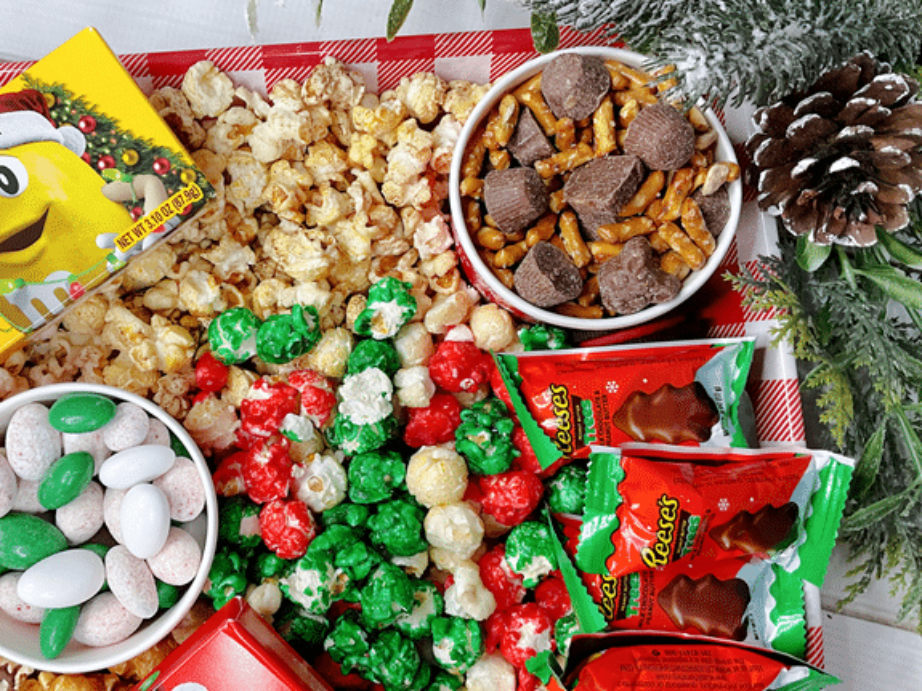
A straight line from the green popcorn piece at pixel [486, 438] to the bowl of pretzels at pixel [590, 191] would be 90 millimetres long.
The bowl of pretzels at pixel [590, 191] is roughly 93 millimetres across.
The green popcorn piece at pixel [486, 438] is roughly 25 millimetres across.
